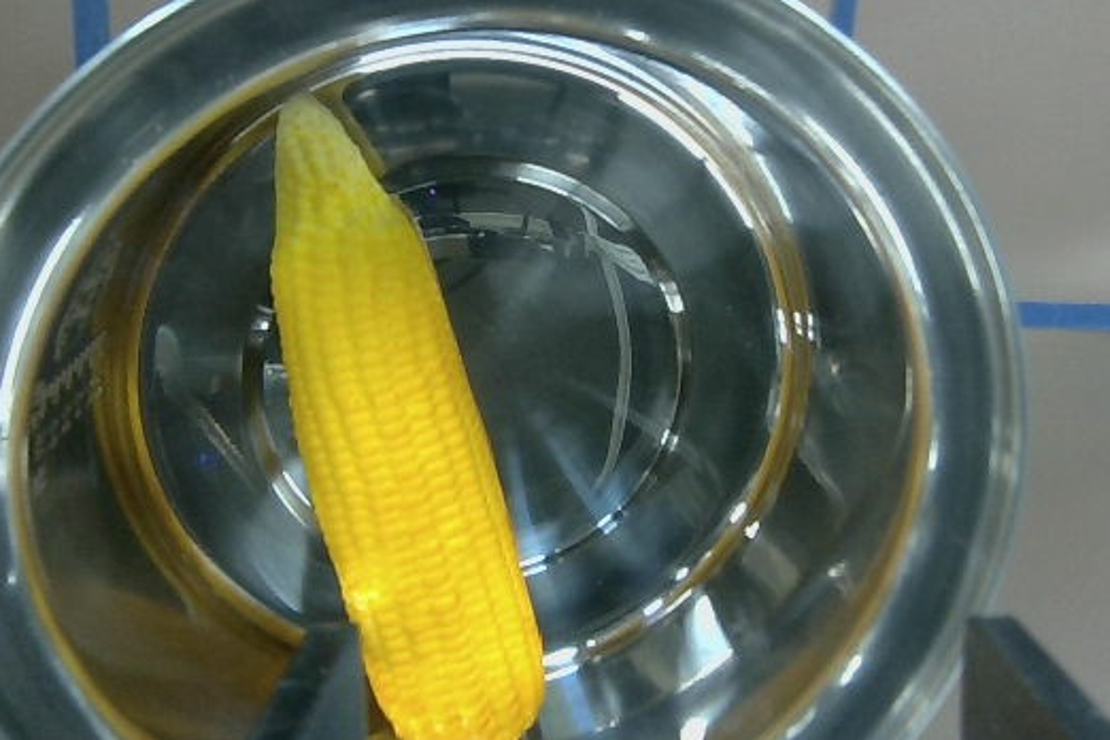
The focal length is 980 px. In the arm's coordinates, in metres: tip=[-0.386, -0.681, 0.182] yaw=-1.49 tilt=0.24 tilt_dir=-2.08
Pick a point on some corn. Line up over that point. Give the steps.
Corn: at (409, 500)
Where the gripper would land: (521, 368)
Error right in the picture: about -0.036 m
Error up in the picture: about -0.011 m
Picture right, in the arm's axes = (cos(yaw), sin(yaw)) = (cos(-1.49), sin(-1.49)) = (0.081, -0.997)
Picture up, in the arm's axes = (-sin(yaw), cos(yaw)) = (0.997, 0.081)
Move = error right * picture right + error up * picture up = -0.036 * (0.081, -0.997) + (-0.011) * (0.997, 0.081) = (-0.014, 0.035) m
Target = tip + move = (-0.386, -0.681) + (-0.014, 0.035) = (-0.400, -0.646) m
Distance to move = sqrt((-0.014)^2 + 0.035^2) = 0.038 m
Lined up before the move (within 0.02 m)? 0.038 >= 0.02, so no
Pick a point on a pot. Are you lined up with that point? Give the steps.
Pot: at (721, 271)
Where the gripper would land: (521, 368)
Error right in the picture: about 0.055 m
Error up in the picture: about 0.034 m
Picture right, in the arm's axes = (cos(yaw), sin(yaw)) = (cos(-1.49), sin(-1.49)) = (0.081, -0.997)
Picture up, in the arm's axes = (-sin(yaw), cos(yaw)) = (0.997, 0.081)
Move = error right * picture right + error up * picture up = 0.055 * (0.081, -0.997) + 0.034 * (0.997, 0.081) = (0.038, -0.052) m
Target = tip + move = (-0.386, -0.681) + (0.038, -0.052) = (-0.348, -0.733) m
Distance to move = sqrt(0.038^2 + (-0.052)^2) = 0.064 m
Lined up (within 0.02 m)? 0.064 >= 0.02, so no
